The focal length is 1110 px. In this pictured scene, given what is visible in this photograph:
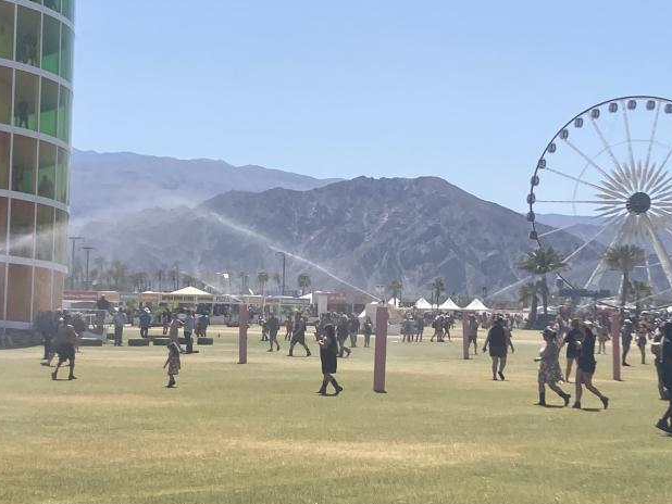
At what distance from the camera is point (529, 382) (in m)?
30.0

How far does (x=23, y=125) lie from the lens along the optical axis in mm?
62894

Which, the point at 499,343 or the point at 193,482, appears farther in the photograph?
the point at 499,343

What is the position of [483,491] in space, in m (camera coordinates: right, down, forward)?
(1.51, 2.46, 11.38)

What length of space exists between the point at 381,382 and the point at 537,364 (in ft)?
55.7

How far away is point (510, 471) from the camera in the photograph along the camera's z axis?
42.0 ft

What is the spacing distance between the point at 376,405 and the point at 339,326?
3169 centimetres

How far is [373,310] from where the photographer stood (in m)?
68.1

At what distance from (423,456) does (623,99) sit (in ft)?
228

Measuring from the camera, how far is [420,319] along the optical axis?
68571 mm

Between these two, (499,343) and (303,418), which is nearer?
(303,418)

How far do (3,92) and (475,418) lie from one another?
48.2 metres

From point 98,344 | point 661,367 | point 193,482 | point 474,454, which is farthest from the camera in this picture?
point 98,344

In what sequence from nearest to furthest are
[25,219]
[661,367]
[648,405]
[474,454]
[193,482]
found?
[193,482] < [474,454] < [661,367] < [648,405] < [25,219]

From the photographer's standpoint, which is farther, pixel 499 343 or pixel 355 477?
pixel 499 343

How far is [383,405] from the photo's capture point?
21.6m

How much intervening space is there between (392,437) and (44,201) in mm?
51938

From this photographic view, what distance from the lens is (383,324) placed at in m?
25.8

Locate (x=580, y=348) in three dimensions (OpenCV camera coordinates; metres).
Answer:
(5.01, 1.98, 22.83)

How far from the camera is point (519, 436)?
16602 mm

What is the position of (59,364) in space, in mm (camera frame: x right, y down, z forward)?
(-6890, 2804, 27681)

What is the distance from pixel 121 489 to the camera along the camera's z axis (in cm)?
1125

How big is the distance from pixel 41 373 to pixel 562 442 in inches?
727
